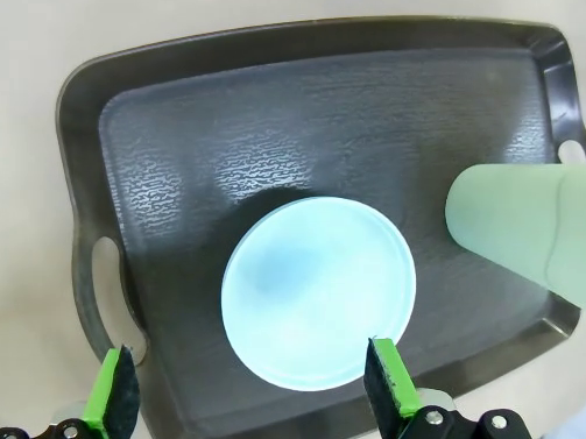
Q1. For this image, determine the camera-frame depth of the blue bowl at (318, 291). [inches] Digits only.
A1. 8.9

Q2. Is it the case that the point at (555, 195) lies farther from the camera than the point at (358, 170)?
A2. No

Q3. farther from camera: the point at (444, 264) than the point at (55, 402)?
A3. Yes

